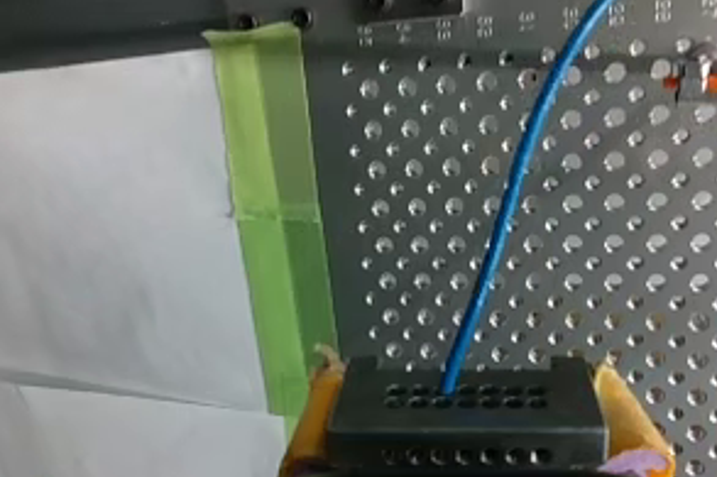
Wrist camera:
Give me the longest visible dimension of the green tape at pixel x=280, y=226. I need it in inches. Around 7.6 inches long.
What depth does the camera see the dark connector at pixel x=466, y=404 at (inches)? 4.5 inches or so.
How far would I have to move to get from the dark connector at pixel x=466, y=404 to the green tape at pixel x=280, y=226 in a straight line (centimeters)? Just about 30.9 centimeters.
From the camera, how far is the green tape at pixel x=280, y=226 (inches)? That's 15.8 inches.
